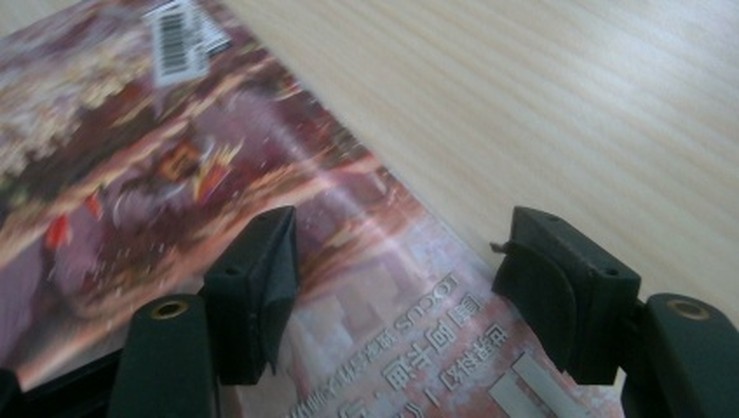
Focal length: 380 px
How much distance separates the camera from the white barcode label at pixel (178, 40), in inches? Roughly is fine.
The depth is 6 inches.

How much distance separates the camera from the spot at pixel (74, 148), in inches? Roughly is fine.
The depth is 5 inches.

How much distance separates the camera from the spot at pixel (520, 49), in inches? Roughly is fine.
The depth is 6 inches.

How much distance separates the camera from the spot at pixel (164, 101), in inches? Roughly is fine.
The depth is 6 inches.

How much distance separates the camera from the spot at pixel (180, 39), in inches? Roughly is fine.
The depth is 6 inches.

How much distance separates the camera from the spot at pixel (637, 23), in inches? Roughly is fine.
The depth is 6 inches.

